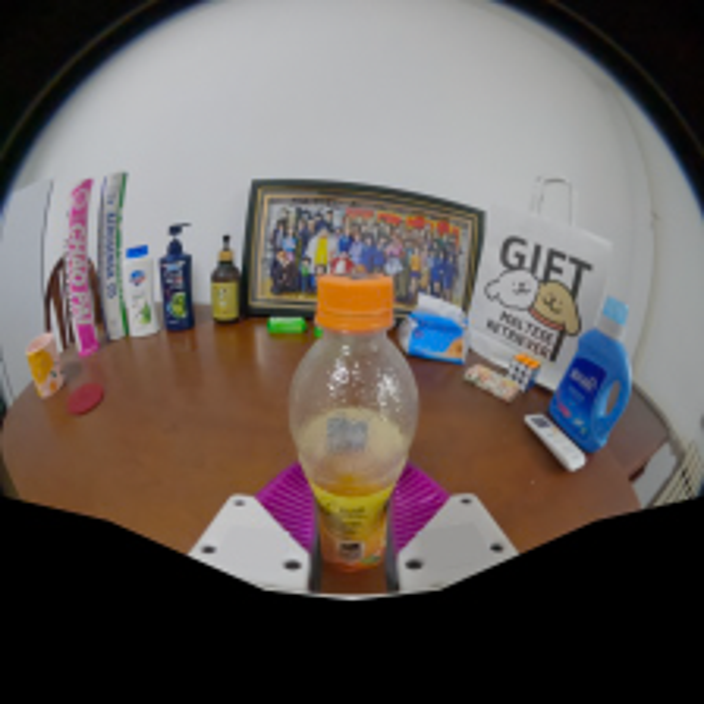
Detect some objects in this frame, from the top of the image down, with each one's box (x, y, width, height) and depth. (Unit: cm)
- white gift bag: [468, 176, 145, 214], 47.0 cm
- framed group photo: [242, 179, 242, 138], 62.5 cm
- blue tissue pack: [409, 311, 56, 54], 55.2 cm
- rubik's cube: [506, 355, 35, 38], 46.4 cm
- white remote control: [525, 415, 60, 56], 27.8 cm

